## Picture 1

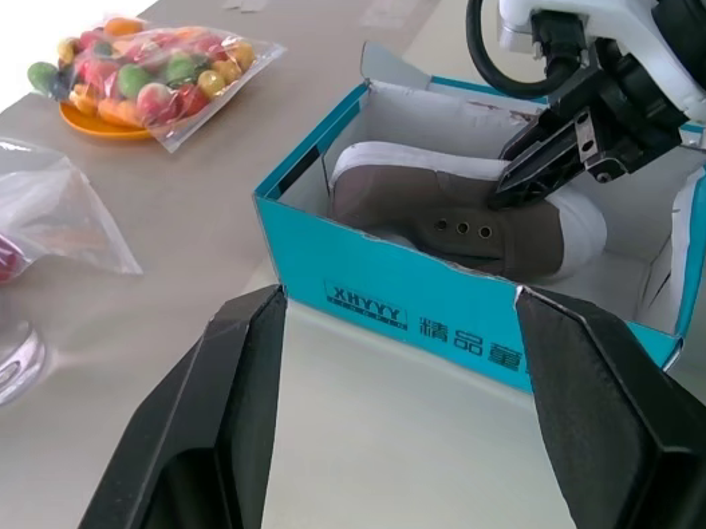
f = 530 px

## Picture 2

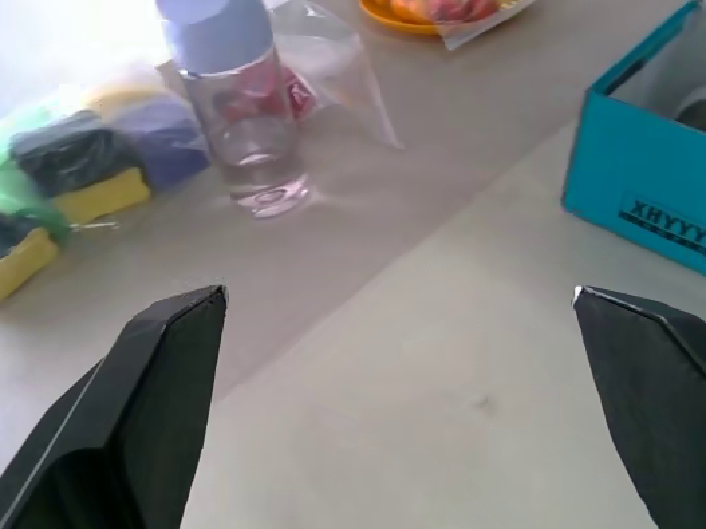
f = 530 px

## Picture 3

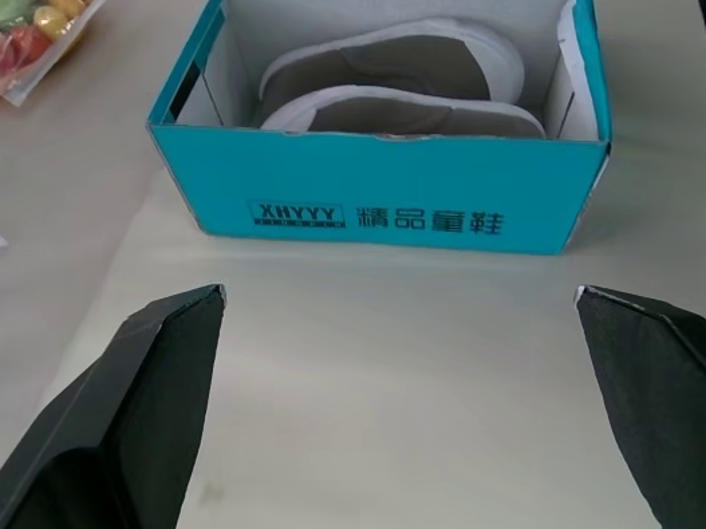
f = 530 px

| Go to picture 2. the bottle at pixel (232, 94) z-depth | 11 inches. |
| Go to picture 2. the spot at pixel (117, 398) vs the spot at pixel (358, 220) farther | The spot at pixel (358, 220). |
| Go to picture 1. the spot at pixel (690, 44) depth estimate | 8 inches. |
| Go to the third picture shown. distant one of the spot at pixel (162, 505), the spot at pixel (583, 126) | The spot at pixel (583, 126). |
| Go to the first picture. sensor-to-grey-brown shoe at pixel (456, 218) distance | 10 inches. |
